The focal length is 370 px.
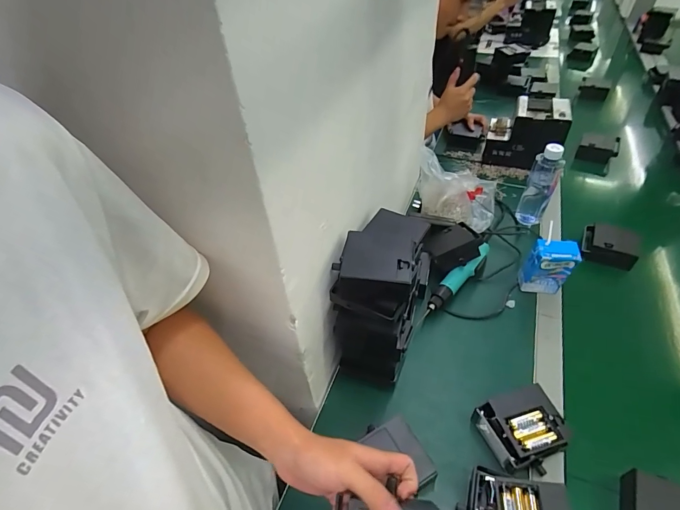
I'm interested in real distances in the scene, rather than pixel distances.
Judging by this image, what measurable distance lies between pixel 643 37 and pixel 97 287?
2.394 metres

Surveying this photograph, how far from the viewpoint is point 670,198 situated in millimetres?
1035

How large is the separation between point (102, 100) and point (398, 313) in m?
0.370

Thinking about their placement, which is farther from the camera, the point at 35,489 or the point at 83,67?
the point at 83,67

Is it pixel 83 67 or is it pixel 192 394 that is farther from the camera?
pixel 192 394

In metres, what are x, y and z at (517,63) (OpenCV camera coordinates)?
(0.695, -0.747, 1.443)

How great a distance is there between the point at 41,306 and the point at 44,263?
0.076ft

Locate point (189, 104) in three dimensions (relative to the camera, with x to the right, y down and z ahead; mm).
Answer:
(-112, -112, 276)

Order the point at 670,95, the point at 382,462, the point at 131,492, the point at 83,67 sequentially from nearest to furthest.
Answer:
the point at 131,492 → the point at 83,67 → the point at 382,462 → the point at 670,95

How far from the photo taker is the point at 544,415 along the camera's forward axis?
504mm

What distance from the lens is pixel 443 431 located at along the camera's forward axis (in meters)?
0.552

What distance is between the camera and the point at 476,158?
1069 mm

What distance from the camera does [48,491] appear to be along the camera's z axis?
19.1 centimetres

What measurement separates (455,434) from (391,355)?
6.44 inches

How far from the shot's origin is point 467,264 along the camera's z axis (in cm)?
70.8

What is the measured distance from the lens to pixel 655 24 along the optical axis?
5.673 feet

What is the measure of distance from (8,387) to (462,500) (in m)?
0.522

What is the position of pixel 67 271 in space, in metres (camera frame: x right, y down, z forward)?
(-0.154, 0.009, 0.208)

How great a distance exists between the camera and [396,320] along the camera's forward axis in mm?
460

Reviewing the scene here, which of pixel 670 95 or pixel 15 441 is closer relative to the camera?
pixel 15 441

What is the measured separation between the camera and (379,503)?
320 mm

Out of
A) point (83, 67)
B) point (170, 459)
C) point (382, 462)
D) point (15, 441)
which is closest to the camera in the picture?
point (15, 441)

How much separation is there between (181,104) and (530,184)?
76.7 centimetres
